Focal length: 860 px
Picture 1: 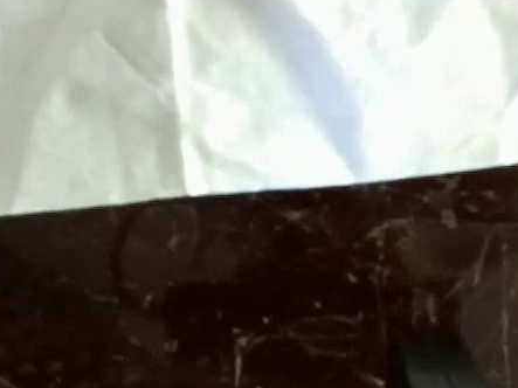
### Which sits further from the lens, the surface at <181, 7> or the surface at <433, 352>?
the surface at <181, 7>

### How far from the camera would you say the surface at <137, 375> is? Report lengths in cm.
approximately 19.3 cm

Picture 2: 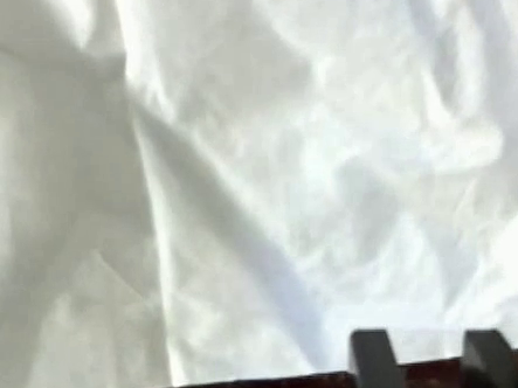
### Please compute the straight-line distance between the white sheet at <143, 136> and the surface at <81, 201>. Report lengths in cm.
approximately 2.2 cm

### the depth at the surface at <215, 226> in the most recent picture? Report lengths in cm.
approximately 20.7 cm

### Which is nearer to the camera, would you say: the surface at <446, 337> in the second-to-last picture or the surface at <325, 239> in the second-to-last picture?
the surface at <446, 337> in the second-to-last picture

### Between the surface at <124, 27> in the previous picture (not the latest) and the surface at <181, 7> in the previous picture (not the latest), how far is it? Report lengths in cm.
approximately 1.2 cm

